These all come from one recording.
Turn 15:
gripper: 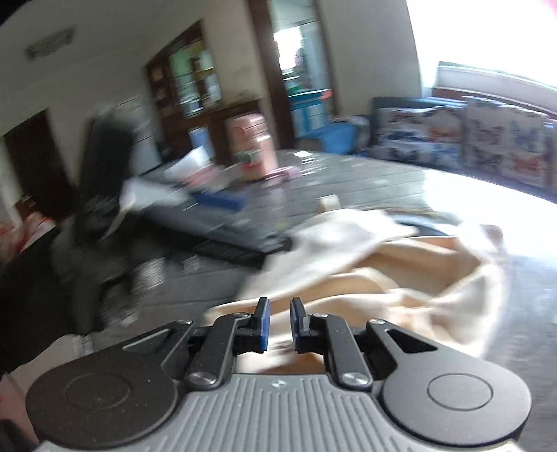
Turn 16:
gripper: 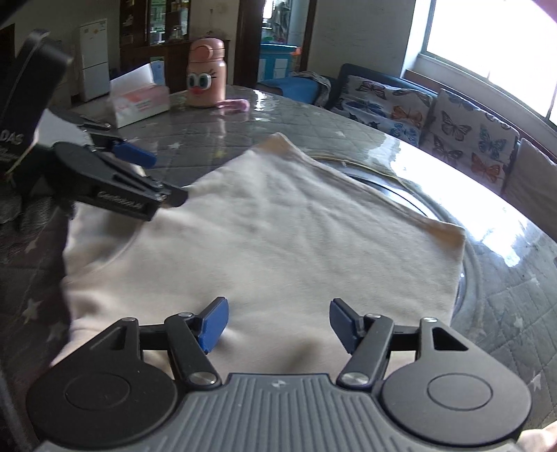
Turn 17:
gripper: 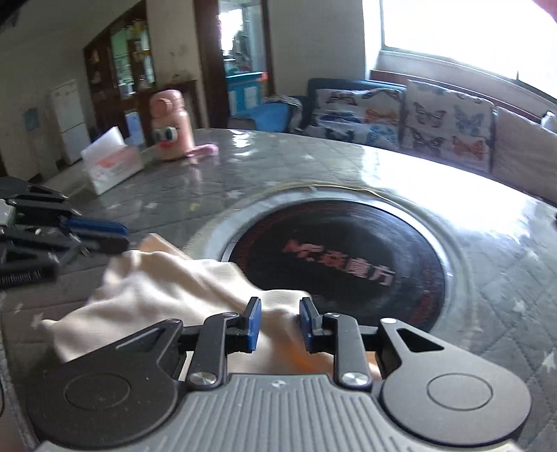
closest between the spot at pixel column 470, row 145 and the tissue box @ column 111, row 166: tissue box @ column 111, row 166
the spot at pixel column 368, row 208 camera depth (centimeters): 32
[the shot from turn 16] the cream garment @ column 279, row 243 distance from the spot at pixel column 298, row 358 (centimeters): 10
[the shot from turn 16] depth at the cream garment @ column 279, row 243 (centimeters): 22
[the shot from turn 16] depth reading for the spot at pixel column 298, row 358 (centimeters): 15
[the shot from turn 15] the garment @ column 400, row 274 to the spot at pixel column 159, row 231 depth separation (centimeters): 11
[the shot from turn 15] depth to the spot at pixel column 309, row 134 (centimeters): 154
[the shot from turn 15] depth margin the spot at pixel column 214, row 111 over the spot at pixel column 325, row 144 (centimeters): 92
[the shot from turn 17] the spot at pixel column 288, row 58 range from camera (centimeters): 173
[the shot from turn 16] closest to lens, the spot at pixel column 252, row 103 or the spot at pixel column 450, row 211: spot at pixel column 450, row 211
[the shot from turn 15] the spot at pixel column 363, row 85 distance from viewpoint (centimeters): 176
